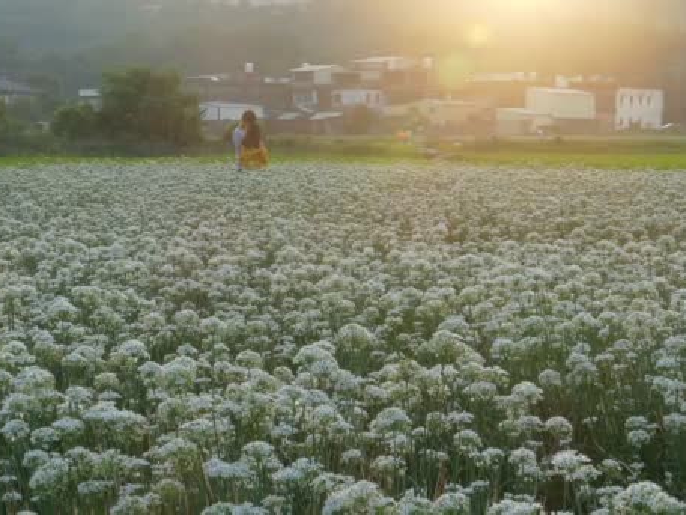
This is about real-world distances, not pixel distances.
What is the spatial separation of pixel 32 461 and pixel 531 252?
10260 millimetres

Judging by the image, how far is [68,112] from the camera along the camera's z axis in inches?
2373

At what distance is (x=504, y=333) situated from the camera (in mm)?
10224

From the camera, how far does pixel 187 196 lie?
25.4 m

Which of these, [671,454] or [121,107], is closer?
[671,454]

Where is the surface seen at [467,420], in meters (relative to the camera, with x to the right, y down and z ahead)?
(0.76, 1.00, 7.49)

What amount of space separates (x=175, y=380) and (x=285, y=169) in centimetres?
2881

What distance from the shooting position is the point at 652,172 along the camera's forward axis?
3471 centimetres

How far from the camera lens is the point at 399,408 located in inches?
290

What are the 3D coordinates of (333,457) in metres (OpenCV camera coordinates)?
(-0.06, 1.25, 7.64)

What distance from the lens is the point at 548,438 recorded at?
27.8ft

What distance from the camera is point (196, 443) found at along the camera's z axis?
23.0ft

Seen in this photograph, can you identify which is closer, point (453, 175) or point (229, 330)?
point (229, 330)

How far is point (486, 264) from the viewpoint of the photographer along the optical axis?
14576 millimetres

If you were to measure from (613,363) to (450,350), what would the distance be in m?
1.42

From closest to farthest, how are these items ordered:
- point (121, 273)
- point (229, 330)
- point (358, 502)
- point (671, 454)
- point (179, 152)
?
point (358, 502) → point (671, 454) → point (229, 330) → point (121, 273) → point (179, 152)

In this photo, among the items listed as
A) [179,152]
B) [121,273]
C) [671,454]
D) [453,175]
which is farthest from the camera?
[179,152]

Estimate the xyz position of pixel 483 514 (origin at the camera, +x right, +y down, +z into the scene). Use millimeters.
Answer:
(774, 1411, 6712)

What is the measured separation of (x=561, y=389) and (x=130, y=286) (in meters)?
6.07

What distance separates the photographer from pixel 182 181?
30551mm

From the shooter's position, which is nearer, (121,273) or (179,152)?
(121,273)

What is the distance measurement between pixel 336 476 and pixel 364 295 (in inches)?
255

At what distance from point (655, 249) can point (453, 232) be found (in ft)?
14.3
